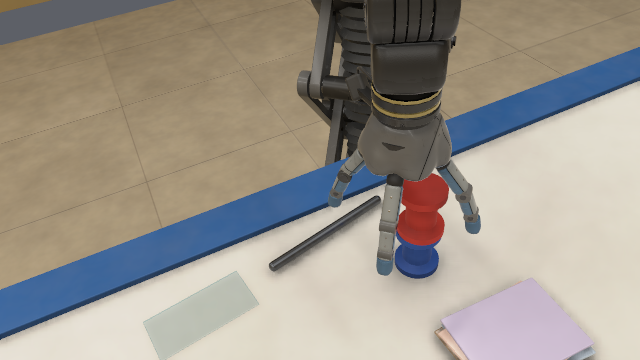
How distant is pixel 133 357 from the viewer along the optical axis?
539 millimetres

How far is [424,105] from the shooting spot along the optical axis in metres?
0.40

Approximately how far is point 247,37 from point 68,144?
3.625 feet

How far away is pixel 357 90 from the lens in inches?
19.85

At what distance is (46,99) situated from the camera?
2.43 meters

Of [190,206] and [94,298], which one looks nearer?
[94,298]

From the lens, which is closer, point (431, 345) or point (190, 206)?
point (431, 345)

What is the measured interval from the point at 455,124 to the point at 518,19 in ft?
7.10

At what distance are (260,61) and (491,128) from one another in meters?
1.92

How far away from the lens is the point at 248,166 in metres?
1.92

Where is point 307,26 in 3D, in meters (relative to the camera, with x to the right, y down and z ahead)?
(-0.069, -0.853, 2.776)

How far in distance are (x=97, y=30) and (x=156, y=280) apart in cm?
280.2

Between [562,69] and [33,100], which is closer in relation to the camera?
[562,69]

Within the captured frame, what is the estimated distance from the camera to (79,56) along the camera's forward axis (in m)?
2.74

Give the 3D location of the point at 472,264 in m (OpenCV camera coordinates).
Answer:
(0.181, 0.100, 0.592)

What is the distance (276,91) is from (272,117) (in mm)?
206

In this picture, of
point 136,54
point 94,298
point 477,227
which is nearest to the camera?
point 477,227

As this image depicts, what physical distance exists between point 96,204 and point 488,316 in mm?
1649

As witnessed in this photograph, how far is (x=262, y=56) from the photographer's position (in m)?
2.56

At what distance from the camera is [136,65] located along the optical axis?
8.551 feet

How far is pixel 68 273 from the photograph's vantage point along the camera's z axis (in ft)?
2.04

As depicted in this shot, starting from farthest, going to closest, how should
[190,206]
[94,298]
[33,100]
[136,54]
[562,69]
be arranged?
[136,54] → [33,100] → [562,69] → [190,206] → [94,298]

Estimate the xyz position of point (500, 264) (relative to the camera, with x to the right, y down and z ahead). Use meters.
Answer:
(0.213, 0.100, 0.588)
